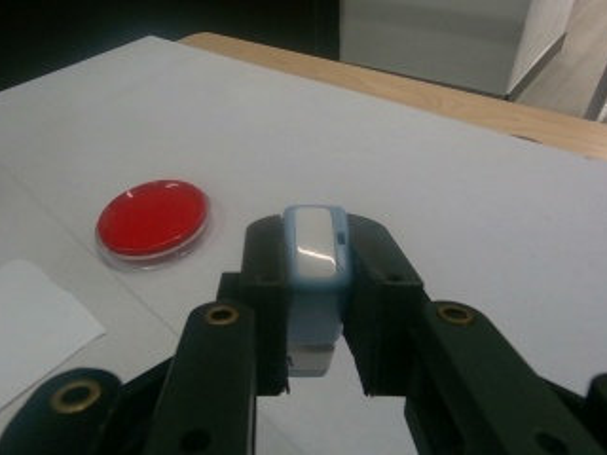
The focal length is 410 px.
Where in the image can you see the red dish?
(154, 218)

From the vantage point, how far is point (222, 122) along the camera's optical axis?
398 mm

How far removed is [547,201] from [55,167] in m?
0.396

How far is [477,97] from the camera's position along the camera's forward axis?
44.3cm

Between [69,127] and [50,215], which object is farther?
[69,127]

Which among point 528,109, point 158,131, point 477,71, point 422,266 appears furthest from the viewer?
point 477,71

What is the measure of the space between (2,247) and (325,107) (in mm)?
300

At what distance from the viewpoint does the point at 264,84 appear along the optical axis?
456mm

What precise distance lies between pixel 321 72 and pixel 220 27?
0.642m

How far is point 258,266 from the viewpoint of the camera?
0.081 m

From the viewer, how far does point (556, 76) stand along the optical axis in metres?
1.780

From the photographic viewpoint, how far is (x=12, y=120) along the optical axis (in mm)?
432

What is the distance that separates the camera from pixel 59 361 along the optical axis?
212 millimetres

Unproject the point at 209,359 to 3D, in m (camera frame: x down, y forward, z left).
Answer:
(0.019, 0.059, 0.014)

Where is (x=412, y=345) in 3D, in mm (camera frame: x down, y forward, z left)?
(22, 76, -20)

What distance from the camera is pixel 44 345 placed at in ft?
0.720

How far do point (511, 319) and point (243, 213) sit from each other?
17.8 cm

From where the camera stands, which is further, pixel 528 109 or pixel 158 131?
pixel 528 109
